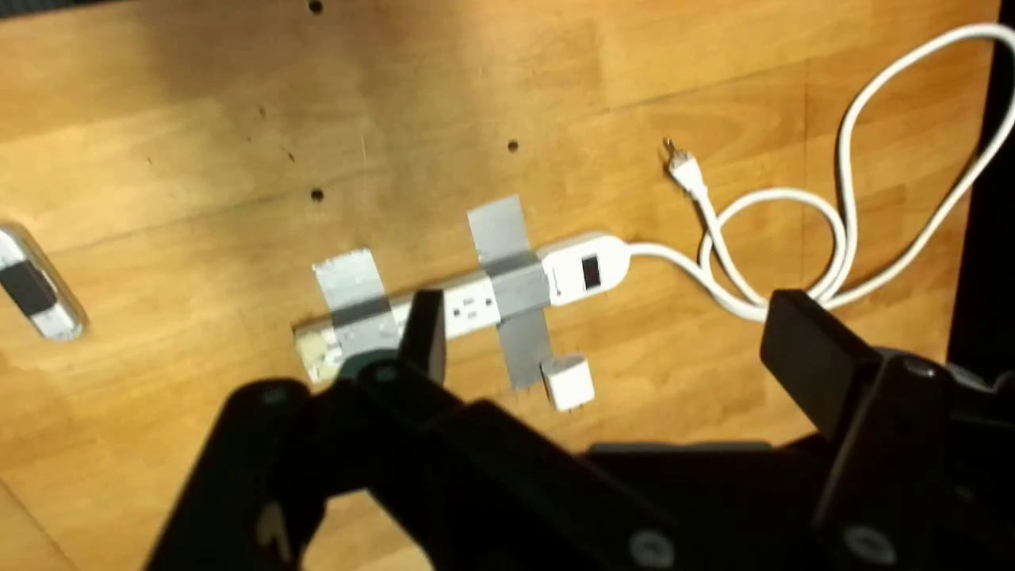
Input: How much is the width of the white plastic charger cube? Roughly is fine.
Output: About 44 millimetres.
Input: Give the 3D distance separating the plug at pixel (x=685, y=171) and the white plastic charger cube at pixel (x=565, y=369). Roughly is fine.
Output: About 204 millimetres.
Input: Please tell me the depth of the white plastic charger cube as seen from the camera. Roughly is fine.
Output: About 537 millimetres.
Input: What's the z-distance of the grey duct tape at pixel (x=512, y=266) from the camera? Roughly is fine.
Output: About 487 millimetres.
